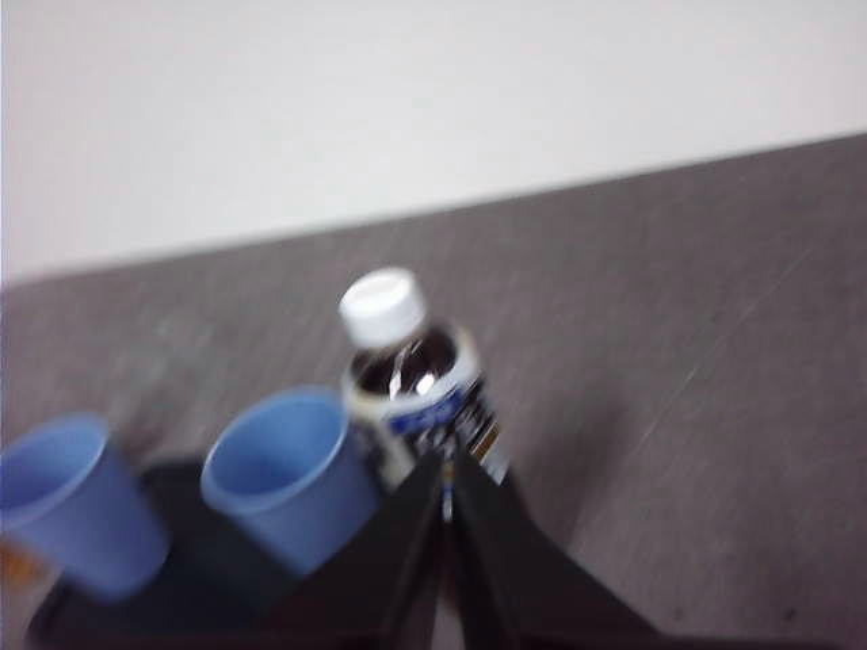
Operator: How far do I shift left or right to line up with the bottle, in centimetres? Format: JSON Use signs: + is right.
Robot: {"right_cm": -1.3}
Operator: Given the gripper's current pointing direction, how far ahead of the fingertips is the bottle, in centimetres? Format: JSON
Robot: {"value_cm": 11.4}
